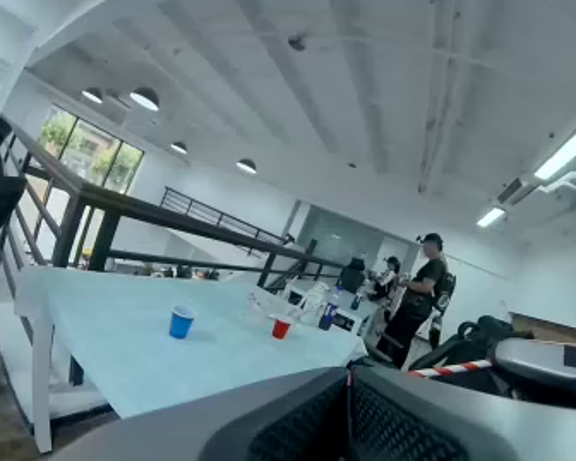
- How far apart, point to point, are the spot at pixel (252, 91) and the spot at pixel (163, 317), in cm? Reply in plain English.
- Around 522 cm.
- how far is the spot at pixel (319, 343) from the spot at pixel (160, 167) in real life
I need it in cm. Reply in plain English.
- 729 cm or so.
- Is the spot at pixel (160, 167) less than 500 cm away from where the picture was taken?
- No.
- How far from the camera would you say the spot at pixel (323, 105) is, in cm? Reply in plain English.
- Approximately 462 cm.
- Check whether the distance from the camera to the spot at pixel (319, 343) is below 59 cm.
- No.
